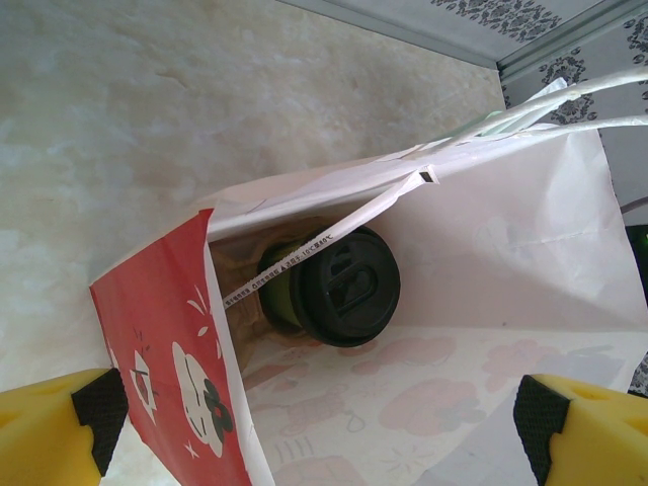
**Question:** If I poke the bag at pixel (507,233) on its right side, will it slide toward the centre of the photo?
**Answer:** yes

**Question:** The bag at pixel (507,233) would fall on which page of a book spread, right or left, if the image is printed as-is?
**Answer:** right

